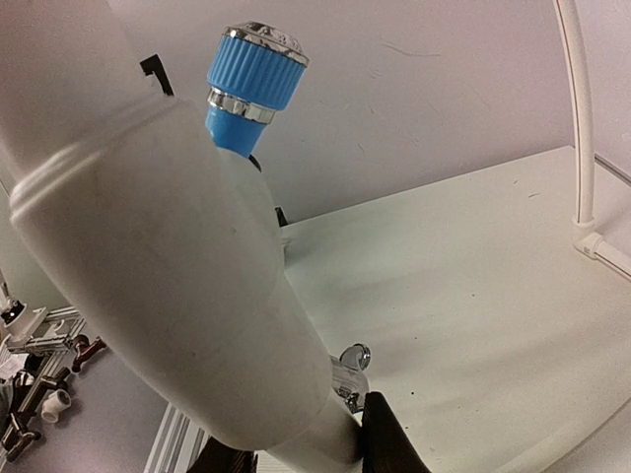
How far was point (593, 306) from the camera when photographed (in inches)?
11.67

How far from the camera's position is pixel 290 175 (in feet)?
2.387

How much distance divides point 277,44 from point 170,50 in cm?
61.6

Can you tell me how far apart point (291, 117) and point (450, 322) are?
48.9 centimetres

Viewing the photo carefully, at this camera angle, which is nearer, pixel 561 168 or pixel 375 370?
pixel 375 370

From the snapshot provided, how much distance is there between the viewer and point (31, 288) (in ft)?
2.892

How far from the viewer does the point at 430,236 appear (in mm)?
539

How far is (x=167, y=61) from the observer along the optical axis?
0.600m

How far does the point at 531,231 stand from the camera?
0.446 m

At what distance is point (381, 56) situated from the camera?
1.903 ft

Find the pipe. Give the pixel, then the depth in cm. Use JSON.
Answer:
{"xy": [198, 297], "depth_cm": 5.0}

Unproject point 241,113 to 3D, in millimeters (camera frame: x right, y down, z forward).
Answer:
(-30, -54, 141)

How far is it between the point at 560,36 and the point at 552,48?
0.037m

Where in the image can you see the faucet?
[350,370]

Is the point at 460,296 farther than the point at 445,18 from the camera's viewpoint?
No

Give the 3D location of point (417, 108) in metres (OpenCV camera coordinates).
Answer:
(0.220, -0.259, 0.629)

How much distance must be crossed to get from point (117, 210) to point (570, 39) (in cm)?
41.0

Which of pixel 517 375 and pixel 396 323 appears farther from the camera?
pixel 396 323

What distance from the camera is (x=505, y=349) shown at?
316 millimetres
